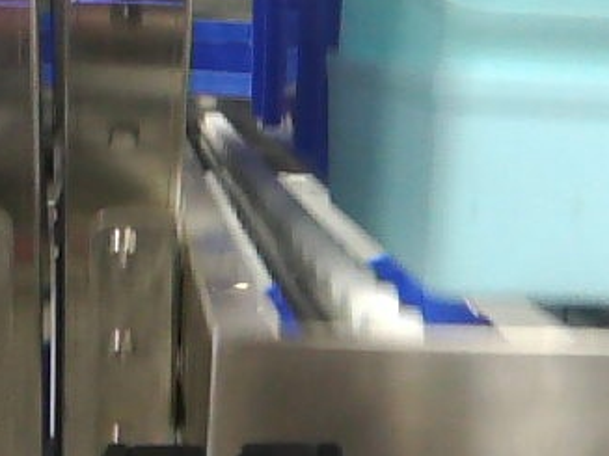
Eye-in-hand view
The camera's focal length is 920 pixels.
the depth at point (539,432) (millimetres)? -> It's about 302 millimetres away.
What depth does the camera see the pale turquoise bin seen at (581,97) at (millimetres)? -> The camera is 401 millimetres from the pale turquoise bin seen at (581,97).
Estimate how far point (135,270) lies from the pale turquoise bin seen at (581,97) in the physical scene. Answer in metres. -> Roughly 0.200 metres.
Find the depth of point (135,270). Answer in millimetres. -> Looks like 386 millimetres.
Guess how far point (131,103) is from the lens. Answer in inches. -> 14.1 inches.
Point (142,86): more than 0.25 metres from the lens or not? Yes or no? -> Yes
